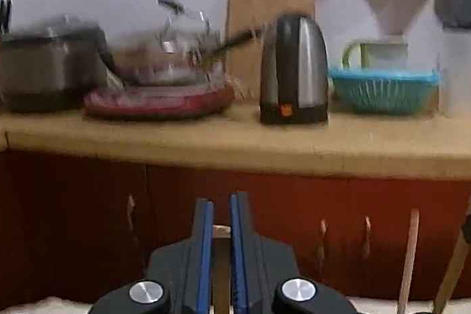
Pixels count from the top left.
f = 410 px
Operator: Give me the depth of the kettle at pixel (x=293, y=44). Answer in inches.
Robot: 31.1 inches
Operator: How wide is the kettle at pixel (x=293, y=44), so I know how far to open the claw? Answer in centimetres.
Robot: 13.9 centimetres
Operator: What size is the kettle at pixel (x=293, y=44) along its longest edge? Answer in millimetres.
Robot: 220 millimetres
